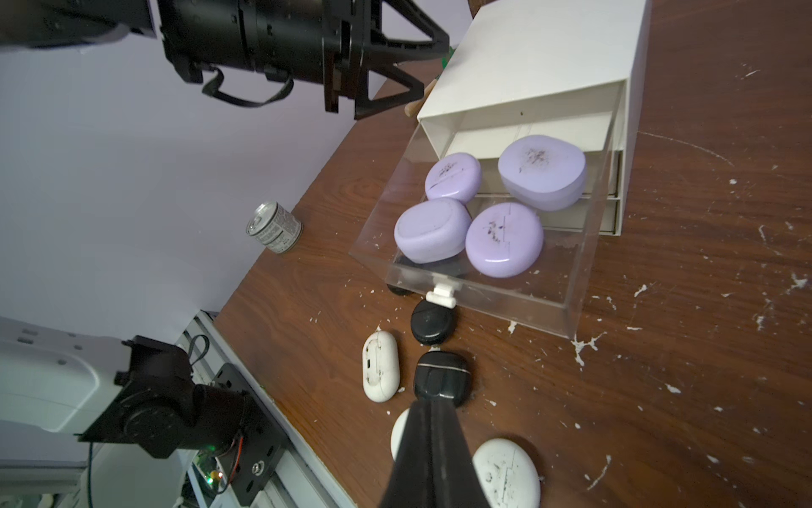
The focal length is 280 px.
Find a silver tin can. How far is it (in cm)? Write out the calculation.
Location: (273, 227)
Endpoints: (254, 213), (296, 242)
Span in the image = sqrt((296 - 254)^2 + (242 - 213)^2) = 51 px
Physical span ≈ 10.2 cm
Distance = focal length * physical span / span in the image = 280 * 10.2 / 51 = 56.0 cm
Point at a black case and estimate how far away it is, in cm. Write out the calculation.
Location: (441, 380)
Endpoints: (415, 370), (471, 382)
Span in the image = sqrt((471 - 415)^2 + (382 - 370)^2) = 57 px
Physical span ≈ 5.4 cm
Distance = focal length * physical span / span in the image = 280 * 5.4 / 57 = 26.5 cm
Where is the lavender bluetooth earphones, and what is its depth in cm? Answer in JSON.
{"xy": [432, 229], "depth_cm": 21.0}
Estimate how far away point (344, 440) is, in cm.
29.8
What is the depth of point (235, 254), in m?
0.611
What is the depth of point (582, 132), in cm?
20.8
